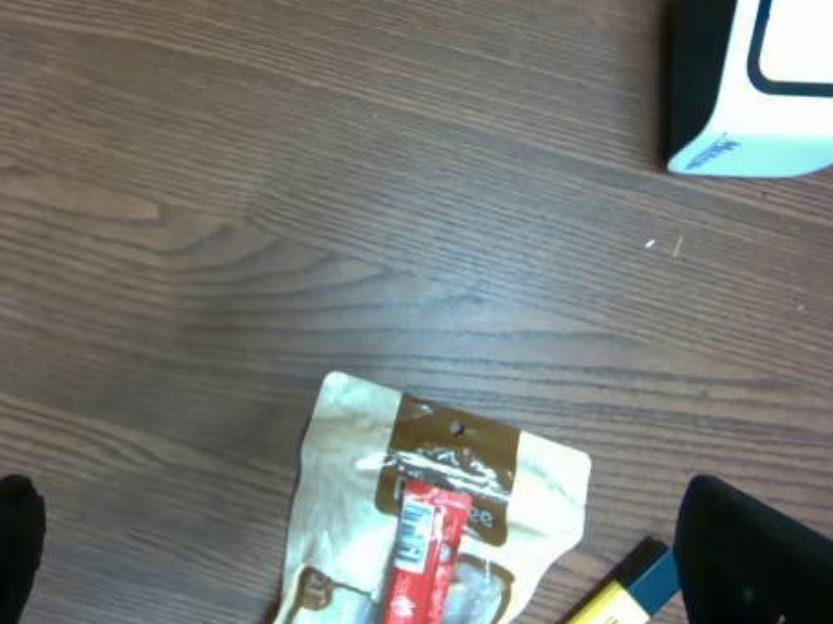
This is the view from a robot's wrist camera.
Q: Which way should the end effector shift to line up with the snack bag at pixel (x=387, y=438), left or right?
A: Hmm, right.
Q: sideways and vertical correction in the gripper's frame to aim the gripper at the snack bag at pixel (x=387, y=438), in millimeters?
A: Shift 19mm right and 132mm down.
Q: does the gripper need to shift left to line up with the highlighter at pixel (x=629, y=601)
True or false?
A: false
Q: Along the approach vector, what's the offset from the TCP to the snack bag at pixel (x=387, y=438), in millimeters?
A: Around 181mm to go.
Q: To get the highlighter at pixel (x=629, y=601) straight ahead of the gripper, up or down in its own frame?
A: Shift down.
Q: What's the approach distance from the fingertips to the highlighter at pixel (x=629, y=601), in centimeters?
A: Around 14.0cm to go.
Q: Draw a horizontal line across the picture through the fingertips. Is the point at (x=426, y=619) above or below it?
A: The point at (x=426, y=619) appears below the fingertips in the picture.
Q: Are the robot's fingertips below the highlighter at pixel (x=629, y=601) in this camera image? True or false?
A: False.
